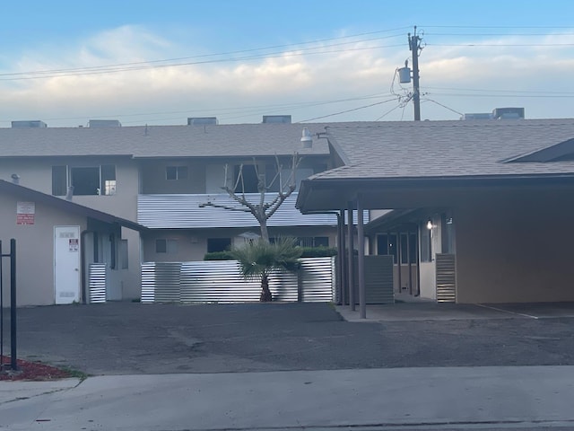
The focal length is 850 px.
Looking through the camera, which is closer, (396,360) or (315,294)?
(396,360)

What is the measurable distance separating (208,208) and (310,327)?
18327 millimetres

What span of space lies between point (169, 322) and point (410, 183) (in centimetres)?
584

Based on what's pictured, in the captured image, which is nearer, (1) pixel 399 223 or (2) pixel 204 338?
(2) pixel 204 338

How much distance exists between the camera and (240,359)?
1252 cm

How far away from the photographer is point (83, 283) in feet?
80.3

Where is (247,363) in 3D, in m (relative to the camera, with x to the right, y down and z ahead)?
(-0.57, 2.11, 12.18)

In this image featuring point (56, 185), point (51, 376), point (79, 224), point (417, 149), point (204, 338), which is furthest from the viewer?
point (56, 185)

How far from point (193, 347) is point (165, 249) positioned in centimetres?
2128

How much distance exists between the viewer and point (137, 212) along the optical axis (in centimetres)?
3388

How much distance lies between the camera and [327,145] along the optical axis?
33969 mm

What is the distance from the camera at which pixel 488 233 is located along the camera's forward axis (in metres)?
21.6

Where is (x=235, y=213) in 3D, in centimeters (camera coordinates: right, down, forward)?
(-207, -9, 3428)

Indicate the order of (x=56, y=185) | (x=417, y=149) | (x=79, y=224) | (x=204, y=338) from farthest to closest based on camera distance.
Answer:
(x=56, y=185) → (x=79, y=224) → (x=417, y=149) → (x=204, y=338)

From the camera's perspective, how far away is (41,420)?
29.2 ft

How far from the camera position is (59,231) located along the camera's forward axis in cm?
2430

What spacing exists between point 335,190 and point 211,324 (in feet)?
13.8

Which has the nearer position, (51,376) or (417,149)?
(51,376)

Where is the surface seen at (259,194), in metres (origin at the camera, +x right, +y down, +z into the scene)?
(-1.10, -0.85, 34.38)

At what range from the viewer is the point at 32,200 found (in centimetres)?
2408

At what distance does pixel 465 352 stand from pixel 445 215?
33.7 feet

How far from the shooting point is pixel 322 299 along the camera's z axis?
24.3 m

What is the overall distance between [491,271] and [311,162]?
14013 millimetres
